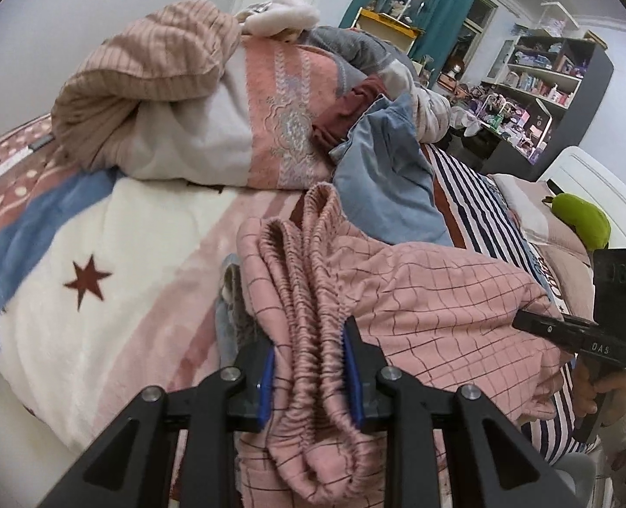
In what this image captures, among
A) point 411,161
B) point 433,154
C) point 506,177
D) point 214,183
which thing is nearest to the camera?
point 214,183

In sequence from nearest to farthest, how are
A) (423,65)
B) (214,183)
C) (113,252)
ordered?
(113,252) < (214,183) < (423,65)

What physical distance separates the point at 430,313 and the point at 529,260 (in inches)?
34.00

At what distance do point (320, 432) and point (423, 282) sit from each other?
11.6 cm

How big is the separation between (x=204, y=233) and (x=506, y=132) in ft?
6.373

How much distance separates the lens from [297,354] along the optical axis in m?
0.096

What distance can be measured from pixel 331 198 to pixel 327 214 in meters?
0.011

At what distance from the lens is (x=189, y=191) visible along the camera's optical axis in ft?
0.951

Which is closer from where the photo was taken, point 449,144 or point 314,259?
point 314,259

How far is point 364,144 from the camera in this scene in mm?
339

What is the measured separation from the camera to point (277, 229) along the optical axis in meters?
0.129

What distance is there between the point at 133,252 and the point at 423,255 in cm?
24.5

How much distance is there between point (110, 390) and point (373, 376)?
0.175 m

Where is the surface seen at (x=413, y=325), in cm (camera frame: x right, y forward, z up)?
(5.9, 14.4, -4.2)

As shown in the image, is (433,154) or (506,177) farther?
(506,177)

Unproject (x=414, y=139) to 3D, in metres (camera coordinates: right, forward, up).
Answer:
(0.147, 0.340, 0.164)

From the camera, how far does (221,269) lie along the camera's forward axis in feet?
0.775

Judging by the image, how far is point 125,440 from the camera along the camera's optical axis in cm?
4.6

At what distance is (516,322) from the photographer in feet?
0.572

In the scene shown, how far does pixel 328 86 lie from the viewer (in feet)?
1.185

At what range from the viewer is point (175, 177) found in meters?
0.281

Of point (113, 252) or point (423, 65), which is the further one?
point (423, 65)

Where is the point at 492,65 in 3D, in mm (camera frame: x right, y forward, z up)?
(2050, 1935, 2144)
